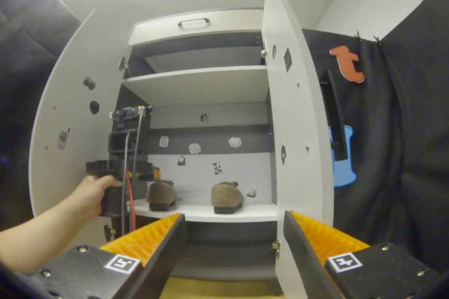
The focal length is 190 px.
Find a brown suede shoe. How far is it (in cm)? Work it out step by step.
Location: (226, 195)
Edges: (210, 197), (242, 197)
Size in the image = 242 − 210 = 32 px
True size ≈ 8.2 cm
Depth = focal length × true size / size in the image = 190 × 8.2 / 32 = 48.7 cm
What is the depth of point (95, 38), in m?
0.36
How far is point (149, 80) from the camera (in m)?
0.57
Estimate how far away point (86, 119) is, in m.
0.38
